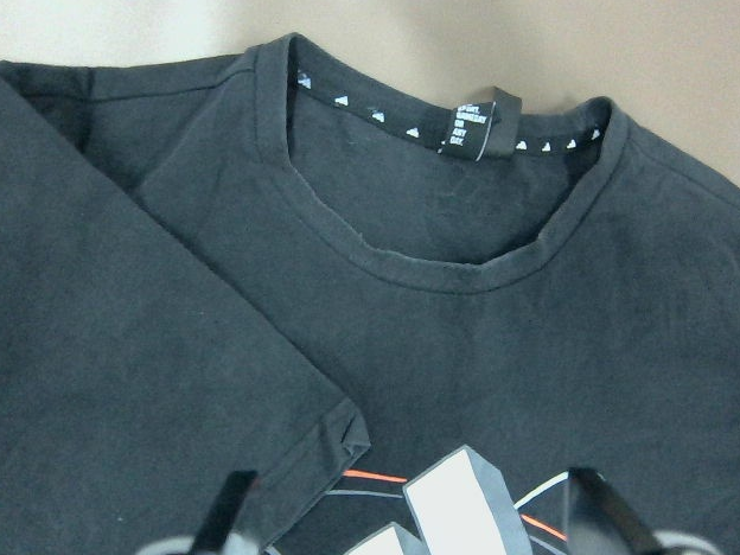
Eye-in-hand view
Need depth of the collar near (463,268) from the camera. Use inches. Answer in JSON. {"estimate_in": 11.6}
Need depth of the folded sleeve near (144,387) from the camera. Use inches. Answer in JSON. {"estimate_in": 9.3}
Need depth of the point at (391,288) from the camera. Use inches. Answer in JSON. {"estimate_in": 11.2}
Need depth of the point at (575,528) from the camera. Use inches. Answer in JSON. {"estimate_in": 4.9}
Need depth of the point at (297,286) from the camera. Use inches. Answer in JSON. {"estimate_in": 10.6}
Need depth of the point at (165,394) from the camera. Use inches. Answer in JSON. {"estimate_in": 9.4}
